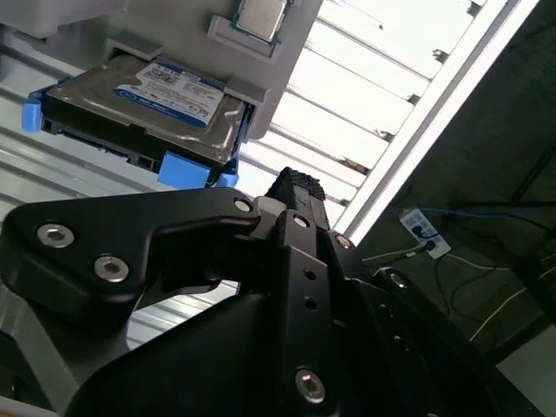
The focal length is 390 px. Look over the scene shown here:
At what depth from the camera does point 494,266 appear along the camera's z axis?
1.488m

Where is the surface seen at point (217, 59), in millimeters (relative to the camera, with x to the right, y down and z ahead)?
(-51, -126, 330)

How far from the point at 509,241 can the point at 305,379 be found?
5.189ft

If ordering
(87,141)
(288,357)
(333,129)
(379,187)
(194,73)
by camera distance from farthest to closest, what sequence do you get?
(379,187) → (333,129) → (194,73) → (87,141) → (288,357)

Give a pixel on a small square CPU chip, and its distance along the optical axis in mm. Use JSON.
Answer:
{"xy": [260, 11], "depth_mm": 300}

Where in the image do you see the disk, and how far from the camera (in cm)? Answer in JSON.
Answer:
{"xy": [150, 103], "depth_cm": 23.9}

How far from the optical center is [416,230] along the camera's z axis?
1.402 metres

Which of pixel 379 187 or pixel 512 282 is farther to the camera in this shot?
pixel 512 282

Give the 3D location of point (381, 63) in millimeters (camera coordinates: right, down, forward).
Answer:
(89, -125, 338)

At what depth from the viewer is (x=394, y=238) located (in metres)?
1.444

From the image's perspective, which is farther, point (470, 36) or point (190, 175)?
point (470, 36)

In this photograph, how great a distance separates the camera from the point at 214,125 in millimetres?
252

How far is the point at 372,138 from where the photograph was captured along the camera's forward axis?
0.374 meters

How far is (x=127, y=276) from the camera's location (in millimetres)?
71

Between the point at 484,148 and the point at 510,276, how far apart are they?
581 mm

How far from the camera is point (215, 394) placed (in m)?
0.062

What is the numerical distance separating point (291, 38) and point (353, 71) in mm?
62

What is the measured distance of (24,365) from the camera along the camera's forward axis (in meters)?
0.077

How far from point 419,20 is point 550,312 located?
4.178 ft
